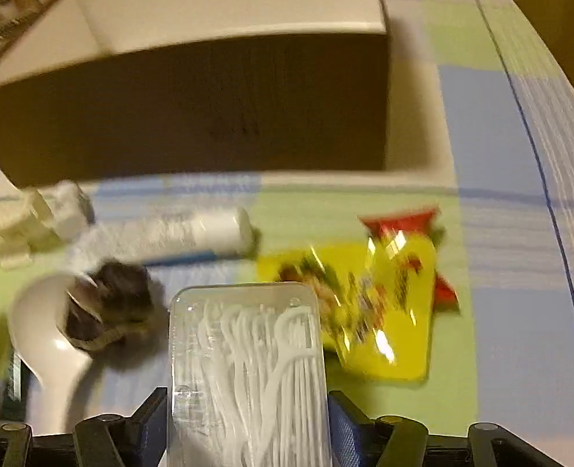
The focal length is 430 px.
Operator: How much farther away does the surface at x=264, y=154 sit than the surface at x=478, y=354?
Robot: 86 mm
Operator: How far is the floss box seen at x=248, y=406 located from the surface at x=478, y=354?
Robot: 159 mm
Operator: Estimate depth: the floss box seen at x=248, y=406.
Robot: 125 mm
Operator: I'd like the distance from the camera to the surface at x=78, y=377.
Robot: 231 mm
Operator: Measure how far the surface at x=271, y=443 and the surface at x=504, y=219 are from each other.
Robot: 236 mm
